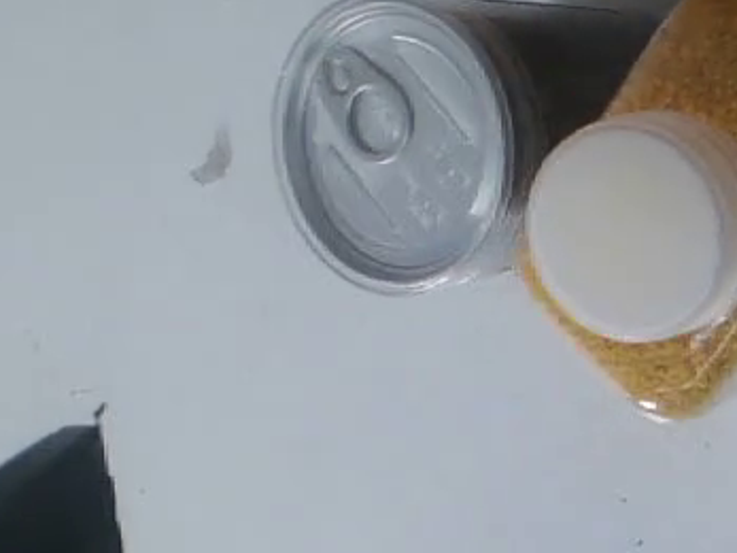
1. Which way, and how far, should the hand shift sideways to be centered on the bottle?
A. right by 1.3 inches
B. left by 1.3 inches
A.
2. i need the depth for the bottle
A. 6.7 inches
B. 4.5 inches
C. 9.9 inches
A.
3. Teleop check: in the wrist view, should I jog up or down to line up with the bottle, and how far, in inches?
Up by 0.6 inches
